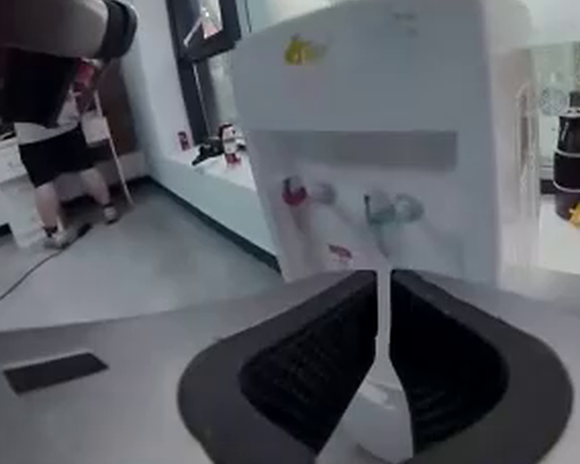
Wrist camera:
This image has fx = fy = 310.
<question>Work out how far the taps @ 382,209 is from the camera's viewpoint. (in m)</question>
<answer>0.25</answer>
